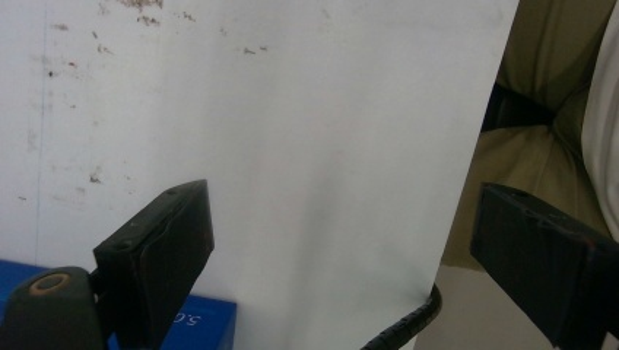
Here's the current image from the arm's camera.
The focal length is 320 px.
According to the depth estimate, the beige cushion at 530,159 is 33 cm from the camera.
